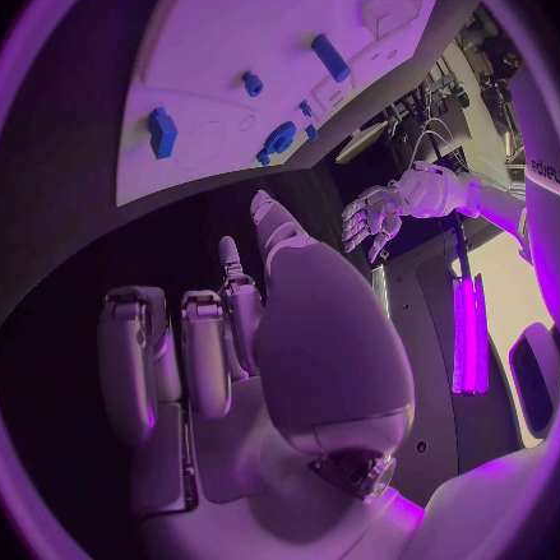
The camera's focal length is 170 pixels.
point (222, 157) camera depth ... 0.7 feet
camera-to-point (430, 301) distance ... 5.4 feet
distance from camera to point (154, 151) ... 0.3 feet
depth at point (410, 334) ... 5.2 feet
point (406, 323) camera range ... 5.7 feet
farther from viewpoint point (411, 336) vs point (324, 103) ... Point (411, 336)
